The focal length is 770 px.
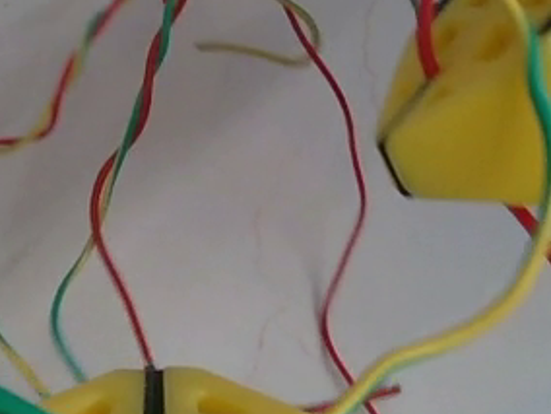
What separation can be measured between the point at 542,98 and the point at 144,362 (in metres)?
0.214

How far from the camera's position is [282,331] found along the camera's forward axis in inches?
13.41

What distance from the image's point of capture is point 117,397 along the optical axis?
84 mm

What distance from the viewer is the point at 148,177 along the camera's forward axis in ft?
1.168

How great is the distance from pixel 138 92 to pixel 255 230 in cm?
9.2

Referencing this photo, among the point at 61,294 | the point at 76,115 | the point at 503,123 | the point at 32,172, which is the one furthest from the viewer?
the point at 76,115

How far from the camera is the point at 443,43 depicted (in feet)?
0.549

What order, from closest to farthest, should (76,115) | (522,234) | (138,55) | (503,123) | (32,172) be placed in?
1. (503,123)
2. (32,172)
3. (76,115)
4. (138,55)
5. (522,234)

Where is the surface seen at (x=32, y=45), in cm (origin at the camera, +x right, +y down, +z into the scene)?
(-12.4, -8.2, 37.2)

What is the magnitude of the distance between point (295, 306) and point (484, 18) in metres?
0.210

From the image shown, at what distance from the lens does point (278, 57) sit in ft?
1.417

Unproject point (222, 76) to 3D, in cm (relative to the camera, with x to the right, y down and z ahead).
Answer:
(-2.9, -7.0, 40.8)

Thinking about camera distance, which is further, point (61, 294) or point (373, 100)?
point (373, 100)

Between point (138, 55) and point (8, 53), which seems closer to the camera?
point (8, 53)

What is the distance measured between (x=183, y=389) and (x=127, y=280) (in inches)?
9.60

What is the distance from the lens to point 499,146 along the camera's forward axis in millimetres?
145

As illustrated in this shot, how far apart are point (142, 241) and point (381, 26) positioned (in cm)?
22.7

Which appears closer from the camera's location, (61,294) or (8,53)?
(61,294)

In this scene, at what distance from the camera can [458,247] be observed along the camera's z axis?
1.323 feet

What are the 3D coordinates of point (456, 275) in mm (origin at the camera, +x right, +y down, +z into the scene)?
(85, 32, 392)

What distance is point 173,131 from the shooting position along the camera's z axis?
1.235 feet

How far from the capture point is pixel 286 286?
0.353 metres

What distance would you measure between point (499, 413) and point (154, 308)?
0.157 metres
